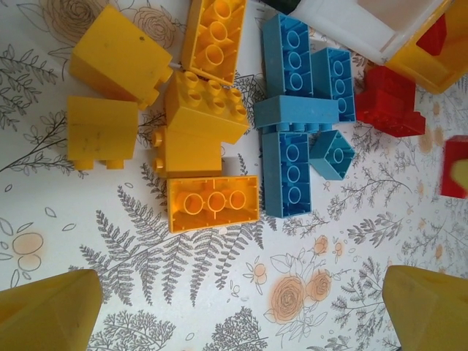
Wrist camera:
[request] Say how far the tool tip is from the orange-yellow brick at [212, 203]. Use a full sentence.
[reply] The distance separating the orange-yellow brick at [212, 203] from the fingertips is 0.094m.
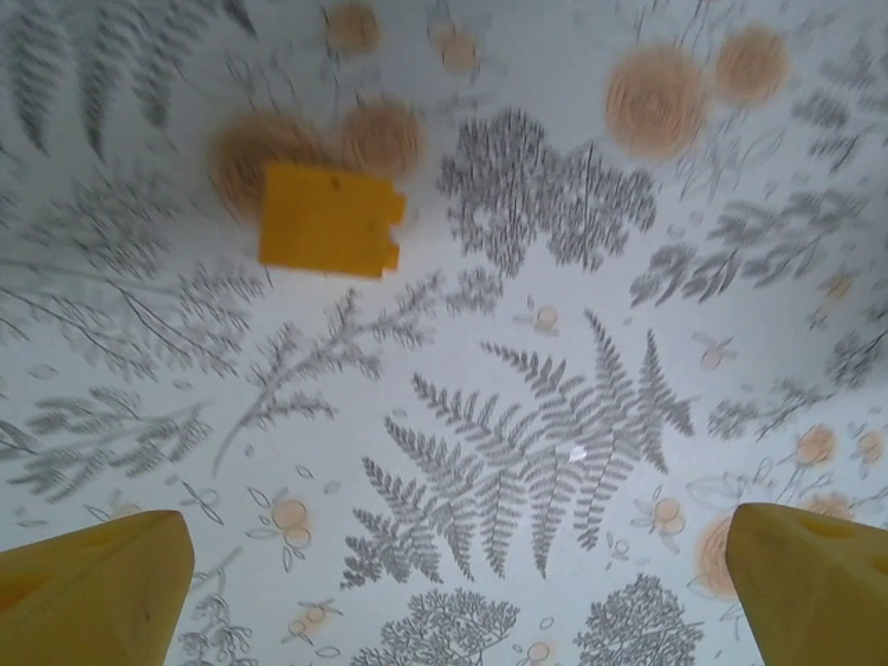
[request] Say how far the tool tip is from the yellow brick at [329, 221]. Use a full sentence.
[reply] The distance separating the yellow brick at [329, 221] from the fingertips is 0.107m.
